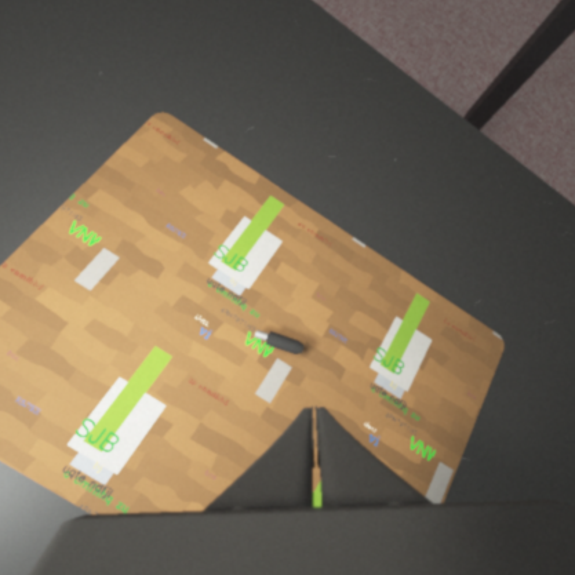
How far from the camera would you say the plug at (280,342) is?
(1) 33.3 cm
(2) 10.7 cm
(3) 6.1 cm
(4) 18.9 cm

(1)

Could you estimate how far point (48,270) is from the camera?
(1) 61.6 cm
(2) 33.7 cm

(2)

Between the plug at (280,342) and point (42,444), what's the distance?
(1) 22.7 cm
(2) 43.2 cm

(1)

What is the distance between the camera and point (155,200)?
(1) 37.3 cm
(2) 63.9 cm

(1)

If you measured straight from point (224,112) to point (155,200) with a ruler, what would you get?
(1) 22.9 cm
(2) 36.6 cm
(3) 9.0 cm
(4) 14.4 cm

(4)

what's the real distance point (48,270) to point (516,18)
(1) 134.9 cm
(2) 259.8 cm

(2)

Depth estimate for point (224,112), please.
(1) 21.7 cm
(2) 41.9 cm
(3) 11.2 cm

(2)

Is point (42,444) less than 20 cm away from where the picture was taken?
(1) No
(2) Yes

(1)

